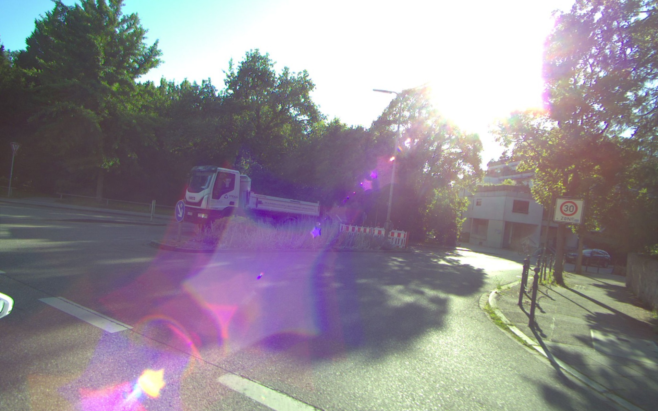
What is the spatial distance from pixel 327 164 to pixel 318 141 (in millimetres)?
1827

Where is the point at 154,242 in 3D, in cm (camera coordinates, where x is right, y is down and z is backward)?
(-496, 76, -952)

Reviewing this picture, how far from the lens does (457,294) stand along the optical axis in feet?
28.2

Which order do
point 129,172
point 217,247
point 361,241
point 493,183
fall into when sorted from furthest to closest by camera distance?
point 493,183 → point 129,172 → point 361,241 → point 217,247

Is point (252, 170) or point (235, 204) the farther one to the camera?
point (252, 170)

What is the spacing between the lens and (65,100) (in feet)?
70.2

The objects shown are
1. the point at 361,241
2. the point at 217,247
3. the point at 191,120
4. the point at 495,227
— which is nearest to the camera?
the point at 217,247

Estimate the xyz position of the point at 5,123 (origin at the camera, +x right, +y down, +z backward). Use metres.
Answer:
(-19.69, -5.34, -20.47)

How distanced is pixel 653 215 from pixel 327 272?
38.8 feet

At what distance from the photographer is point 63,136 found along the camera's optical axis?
840 inches

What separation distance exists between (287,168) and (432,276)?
2003cm

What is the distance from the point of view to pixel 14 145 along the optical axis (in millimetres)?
19775

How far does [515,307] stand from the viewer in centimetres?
776

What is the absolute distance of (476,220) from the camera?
46278mm

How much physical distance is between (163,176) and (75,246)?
77.2 ft

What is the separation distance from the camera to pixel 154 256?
26.3ft

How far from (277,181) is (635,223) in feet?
69.2

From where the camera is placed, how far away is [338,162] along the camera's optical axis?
994 inches

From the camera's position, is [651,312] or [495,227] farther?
[495,227]

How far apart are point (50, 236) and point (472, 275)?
13.9 m

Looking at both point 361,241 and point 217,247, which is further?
point 361,241

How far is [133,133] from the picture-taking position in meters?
25.4

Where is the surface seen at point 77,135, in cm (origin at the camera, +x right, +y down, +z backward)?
(-1585, -475, -2118)
